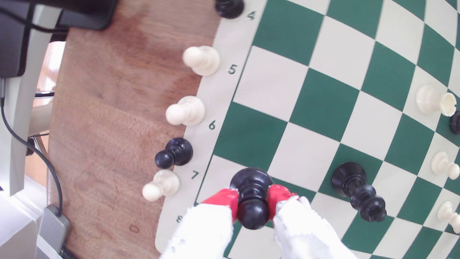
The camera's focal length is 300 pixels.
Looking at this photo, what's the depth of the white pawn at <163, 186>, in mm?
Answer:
It's about 185 millimeters away.
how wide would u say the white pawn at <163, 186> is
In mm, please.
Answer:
roughly 16 millimeters
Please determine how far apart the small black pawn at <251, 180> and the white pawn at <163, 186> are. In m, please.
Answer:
That's roughly 0.087 meters.
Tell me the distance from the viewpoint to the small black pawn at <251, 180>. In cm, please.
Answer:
The camera is 11.9 centimeters from the small black pawn at <251, 180>.
